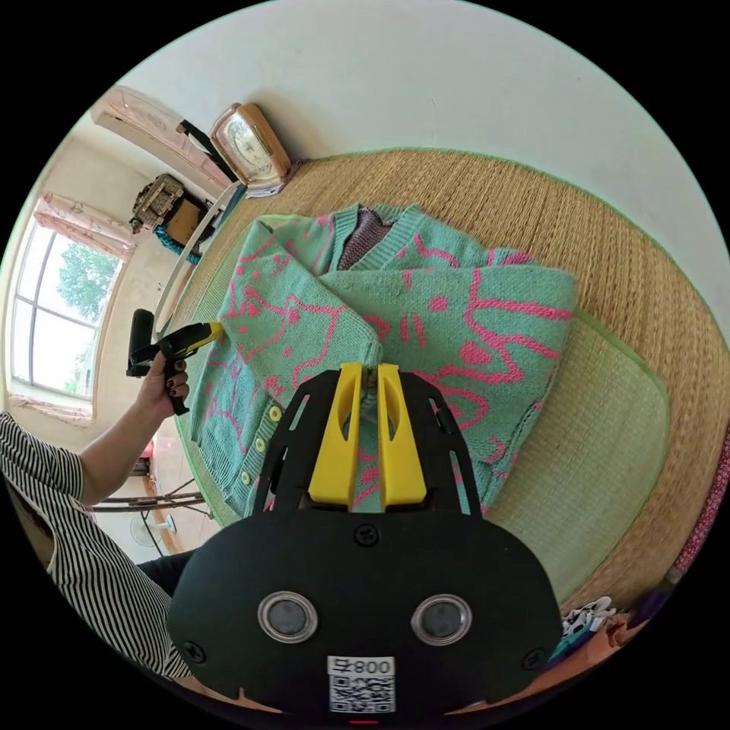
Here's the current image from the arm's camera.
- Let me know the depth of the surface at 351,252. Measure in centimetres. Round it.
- The surface at 351,252 sits about 28 cm away.
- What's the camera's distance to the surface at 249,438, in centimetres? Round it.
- Around 31 cm.
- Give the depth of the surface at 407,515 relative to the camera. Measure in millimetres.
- 49 mm or so.
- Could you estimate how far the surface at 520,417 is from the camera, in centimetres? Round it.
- Maybe 16 cm.
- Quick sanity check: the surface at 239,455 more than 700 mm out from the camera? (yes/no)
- No.
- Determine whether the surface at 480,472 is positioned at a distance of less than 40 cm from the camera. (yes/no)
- Yes.
